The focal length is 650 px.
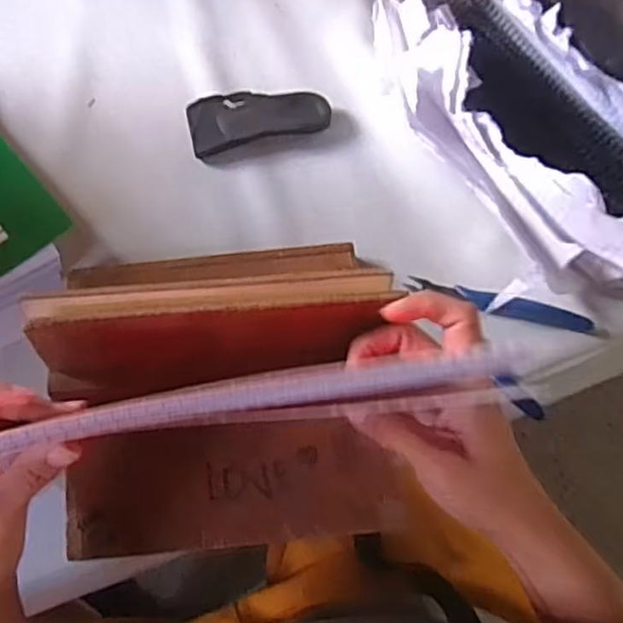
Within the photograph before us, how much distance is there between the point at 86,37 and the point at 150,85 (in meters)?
0.087

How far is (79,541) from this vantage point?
0.383 m

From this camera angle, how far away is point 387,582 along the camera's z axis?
526 millimetres

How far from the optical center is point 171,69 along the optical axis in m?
0.575

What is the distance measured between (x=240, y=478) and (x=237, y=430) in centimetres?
3.0

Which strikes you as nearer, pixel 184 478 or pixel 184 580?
pixel 184 478

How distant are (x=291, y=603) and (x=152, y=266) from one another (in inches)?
11.80

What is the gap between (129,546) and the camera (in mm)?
387

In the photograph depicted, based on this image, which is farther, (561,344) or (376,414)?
(561,344)

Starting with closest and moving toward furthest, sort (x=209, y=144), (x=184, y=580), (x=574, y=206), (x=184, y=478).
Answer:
(x=184, y=478) < (x=574, y=206) < (x=209, y=144) < (x=184, y=580)

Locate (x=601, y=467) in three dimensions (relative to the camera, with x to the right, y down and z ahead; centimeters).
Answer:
(50.5, 27.7, 130.9)

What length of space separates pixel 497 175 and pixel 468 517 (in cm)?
26.6

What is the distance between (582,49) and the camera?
1.799 ft

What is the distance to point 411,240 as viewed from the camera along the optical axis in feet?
1.720

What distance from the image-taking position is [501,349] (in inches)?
19.02

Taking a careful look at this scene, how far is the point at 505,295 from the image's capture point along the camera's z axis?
18.81 inches

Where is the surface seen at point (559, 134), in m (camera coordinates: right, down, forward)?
(0.197, -0.148, 0.570)

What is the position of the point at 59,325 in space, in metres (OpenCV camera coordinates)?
(-0.135, 0.007, 0.327)

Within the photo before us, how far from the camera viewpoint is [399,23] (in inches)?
21.54

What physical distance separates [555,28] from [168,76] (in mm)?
324

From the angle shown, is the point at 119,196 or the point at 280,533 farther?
the point at 119,196

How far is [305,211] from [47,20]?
324 mm

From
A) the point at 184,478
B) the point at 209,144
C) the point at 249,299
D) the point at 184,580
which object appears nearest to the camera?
the point at 249,299
